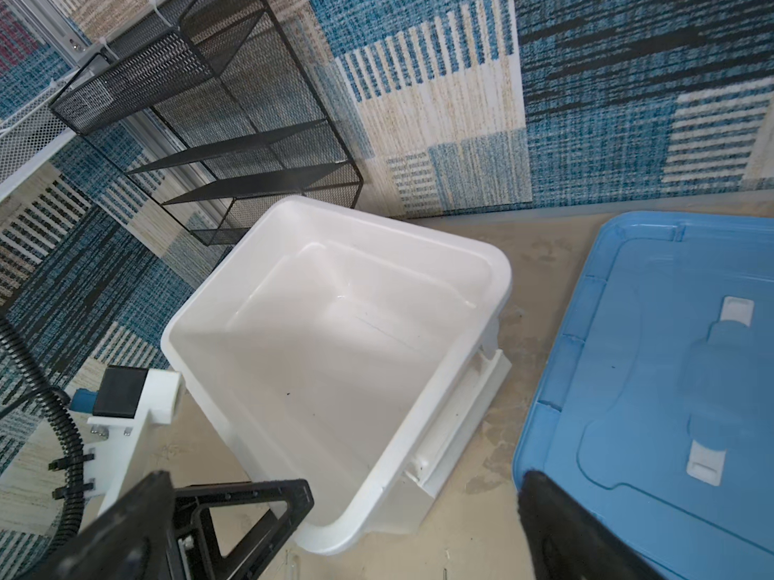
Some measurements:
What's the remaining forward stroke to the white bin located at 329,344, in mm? The white bin located at 329,344: 369 mm.
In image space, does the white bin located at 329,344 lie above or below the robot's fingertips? In the image, the white bin located at 329,344 is above the robot's fingertips.
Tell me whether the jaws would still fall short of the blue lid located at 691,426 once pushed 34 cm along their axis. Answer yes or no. No
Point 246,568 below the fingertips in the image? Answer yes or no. Yes.
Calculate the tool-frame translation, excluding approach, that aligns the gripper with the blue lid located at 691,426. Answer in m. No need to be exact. In the end effector's frame, pointing the fingers straight at the blue lid located at 691,426 calls for a shift of 0.29 m to the right and 0.14 m down.
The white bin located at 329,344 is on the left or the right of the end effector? The answer is left.
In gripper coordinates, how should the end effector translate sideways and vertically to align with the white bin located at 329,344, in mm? Go 20 mm to the left and 208 mm down.
